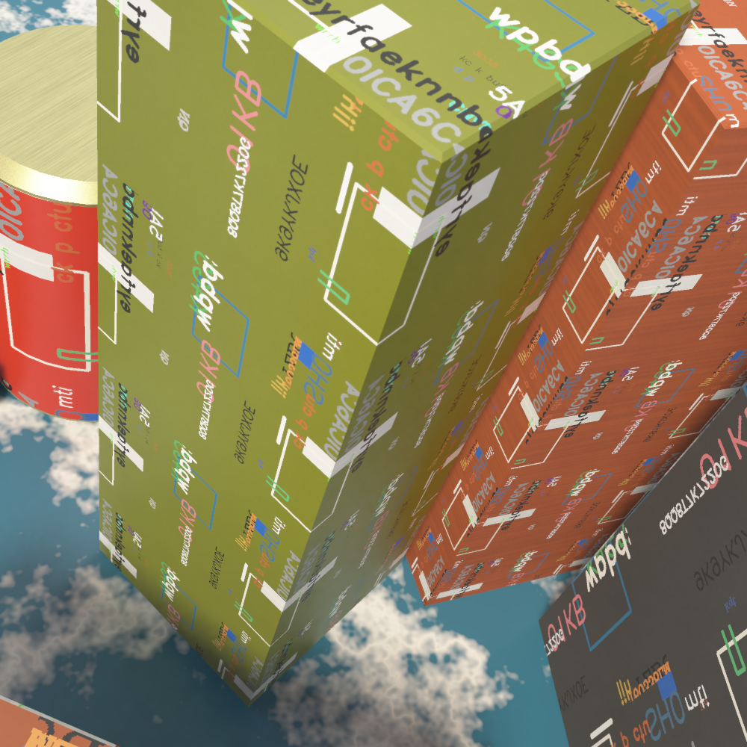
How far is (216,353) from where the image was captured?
192 mm

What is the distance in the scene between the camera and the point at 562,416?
0.24 m

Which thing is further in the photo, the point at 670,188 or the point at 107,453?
the point at 107,453

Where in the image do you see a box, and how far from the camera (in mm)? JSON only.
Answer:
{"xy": [327, 276], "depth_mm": 155}

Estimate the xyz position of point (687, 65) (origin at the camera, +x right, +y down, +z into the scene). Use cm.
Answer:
(5.6, -5.5, 17.5)

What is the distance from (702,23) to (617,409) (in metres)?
0.10

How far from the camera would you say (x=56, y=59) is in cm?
27.8

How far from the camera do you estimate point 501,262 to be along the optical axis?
178mm

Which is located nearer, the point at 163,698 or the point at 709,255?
the point at 709,255

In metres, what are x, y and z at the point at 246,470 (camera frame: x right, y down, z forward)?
(-0.027, 0.021, 0.210)

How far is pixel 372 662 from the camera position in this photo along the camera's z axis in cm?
30.9

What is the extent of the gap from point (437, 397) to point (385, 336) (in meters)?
0.06

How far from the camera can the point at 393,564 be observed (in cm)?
32.0

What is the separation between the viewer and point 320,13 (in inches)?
5.43

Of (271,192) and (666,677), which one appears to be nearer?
(271,192)

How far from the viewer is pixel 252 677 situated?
10.86 inches

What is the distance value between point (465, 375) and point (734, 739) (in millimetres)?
104

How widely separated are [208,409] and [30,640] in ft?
0.42
